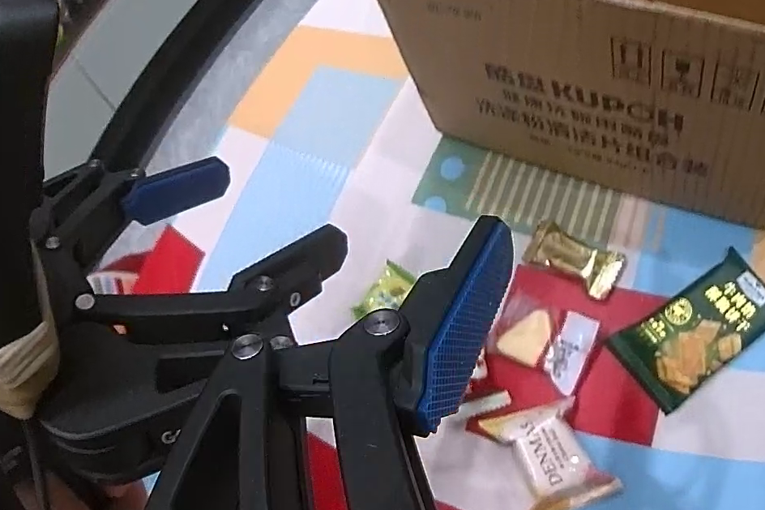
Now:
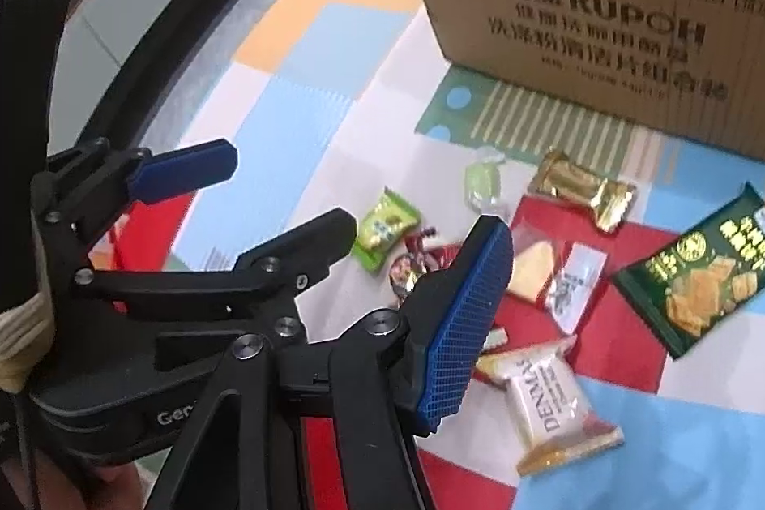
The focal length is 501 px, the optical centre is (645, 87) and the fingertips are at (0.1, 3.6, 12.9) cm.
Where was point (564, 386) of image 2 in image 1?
[565, 444]
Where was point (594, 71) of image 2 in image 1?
[580, 149]
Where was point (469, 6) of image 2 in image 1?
[457, 88]
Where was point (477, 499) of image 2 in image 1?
out of view
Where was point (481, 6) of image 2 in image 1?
[469, 89]
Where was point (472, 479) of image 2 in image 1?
out of view
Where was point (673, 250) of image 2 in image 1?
[661, 316]
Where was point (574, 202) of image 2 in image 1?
[567, 272]
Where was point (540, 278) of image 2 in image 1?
[538, 344]
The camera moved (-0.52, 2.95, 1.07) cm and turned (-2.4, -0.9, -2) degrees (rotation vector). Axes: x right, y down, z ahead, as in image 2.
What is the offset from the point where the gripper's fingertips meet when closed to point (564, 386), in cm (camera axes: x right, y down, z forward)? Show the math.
In image 1: (565, 444)
Lens distortion: too large to triangulate
Estimated depth ≈ 18.3 cm
Right of the camera ≈ -3.4 cm
Down from the camera ≈ 12.7 cm
Offset = (right, down, depth) - fingertips = (-3.4, 12.7, 18.3) - (0.1, 3.6, 12.9) = (-3.5, 9.1, 5.4) cm
Between the fingers? no
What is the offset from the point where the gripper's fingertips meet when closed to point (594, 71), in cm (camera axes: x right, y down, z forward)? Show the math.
In image 1: (580, 149)
Lens distortion: small
Without the rotation = (580, 149) rotated by (2.4, 0.9, 2) degrees = (586, 126)
Parallax in y = 126 - 71 = 55 px
Pixels from centre = 126 - 87 = 39 px
Depth = (focal length * move down - pixels from centre * move ahead) / parallax = (501 * 2.95 - 39 * 1.07) / 55 = (1477.95 - 41.73) / 55 = 1436.22 / 55 = 26.1 cm
Right of the camera = (x - centre x) * depth / focal length = (594 - 645) * 26.1 / 501 = -2.7 cm
Down from the camera = (y - centre y) * depth / focal length = (71 - 87) * 26.1 / 501 = -0.8 cm
Offset = (right, down, depth) - fingertips = (-2.7, -0.8, 26.1) - (0.1, 3.6, 12.9) = (-2.8, -4.4, 13.2) cm
Between the fingers? no
